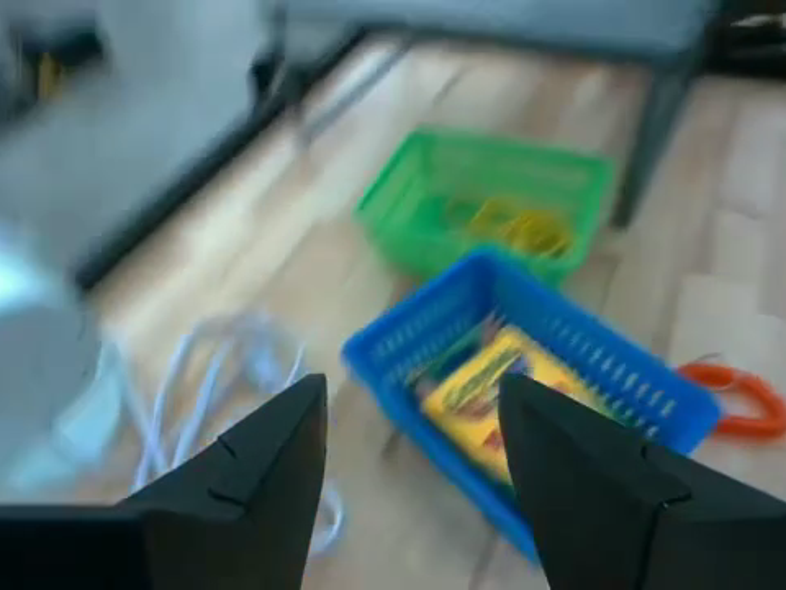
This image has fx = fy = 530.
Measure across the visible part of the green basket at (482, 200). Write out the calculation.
Real size ≈ 15.7 cm
Edges: (365, 189), (597, 232)
Size in pixels = √((597 − 365)² + (232 − 189)²) = 236 px
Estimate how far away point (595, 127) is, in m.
0.490
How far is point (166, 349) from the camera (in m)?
0.374
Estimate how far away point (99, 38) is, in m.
2.914
